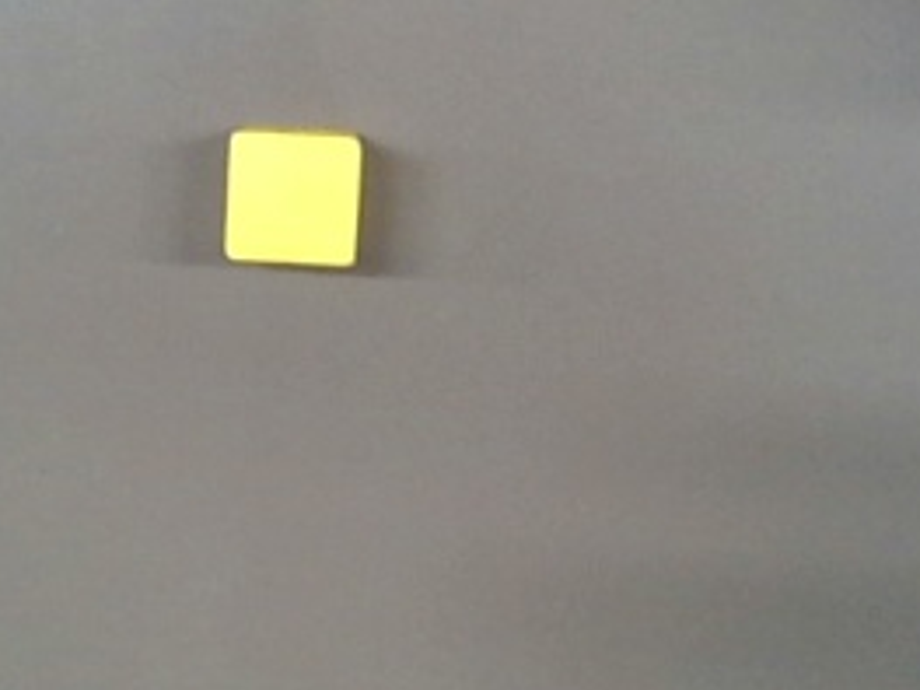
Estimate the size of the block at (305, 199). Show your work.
Physical size ≈ 5.2 cm
Edge pixels: (225, 199), (362, 199)
Size in pixels = 362 − 225 = 137 px
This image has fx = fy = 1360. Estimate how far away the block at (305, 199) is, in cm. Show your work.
Distance from the camera = focal length × physical size ÷ size in pixels = 1360 × 5.2 ÷ 137 = 51.6 cm
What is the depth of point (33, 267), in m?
0.577
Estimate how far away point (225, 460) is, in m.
0.587
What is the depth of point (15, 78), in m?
0.566
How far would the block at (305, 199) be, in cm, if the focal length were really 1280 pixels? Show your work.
Distance from the camera = focal length × physical size ÷ size in pixels = 1280 × 5.2 ÷ 137 = 48.6 cm
